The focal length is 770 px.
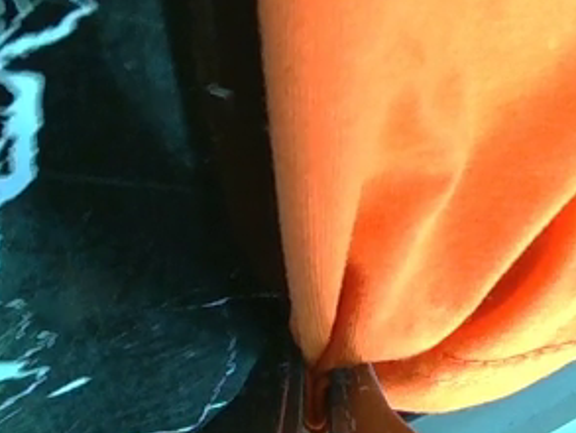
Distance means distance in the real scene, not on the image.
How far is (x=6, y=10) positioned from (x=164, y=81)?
19mm

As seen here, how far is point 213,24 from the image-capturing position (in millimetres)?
82

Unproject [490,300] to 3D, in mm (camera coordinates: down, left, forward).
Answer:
(18, -43, 162)

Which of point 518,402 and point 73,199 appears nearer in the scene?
point 73,199

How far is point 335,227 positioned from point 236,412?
1.17 inches

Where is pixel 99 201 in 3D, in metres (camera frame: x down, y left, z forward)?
(-0.002, 0.023, 0.095)

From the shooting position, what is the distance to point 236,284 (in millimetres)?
124

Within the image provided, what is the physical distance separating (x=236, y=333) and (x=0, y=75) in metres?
0.07

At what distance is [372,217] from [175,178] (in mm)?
35

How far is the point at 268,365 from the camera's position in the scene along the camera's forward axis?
0.13m

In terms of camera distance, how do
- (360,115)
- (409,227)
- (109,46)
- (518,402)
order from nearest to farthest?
(109,46) → (360,115) → (409,227) → (518,402)

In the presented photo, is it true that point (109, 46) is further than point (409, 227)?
No

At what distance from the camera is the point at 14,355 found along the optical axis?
4.35 inches

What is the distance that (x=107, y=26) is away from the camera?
0.08 meters

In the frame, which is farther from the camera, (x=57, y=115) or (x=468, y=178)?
(x=468, y=178)

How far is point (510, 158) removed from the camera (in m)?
0.13

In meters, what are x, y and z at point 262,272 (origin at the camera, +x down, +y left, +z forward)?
(0.009, 0.004, 0.125)

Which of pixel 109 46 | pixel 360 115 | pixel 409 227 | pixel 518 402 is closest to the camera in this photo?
pixel 109 46

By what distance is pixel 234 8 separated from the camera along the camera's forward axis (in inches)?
3.21

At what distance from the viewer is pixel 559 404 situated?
318mm

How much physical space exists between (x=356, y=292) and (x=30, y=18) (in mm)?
72

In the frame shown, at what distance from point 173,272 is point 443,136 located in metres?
0.04

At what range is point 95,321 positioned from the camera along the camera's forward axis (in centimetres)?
11.3
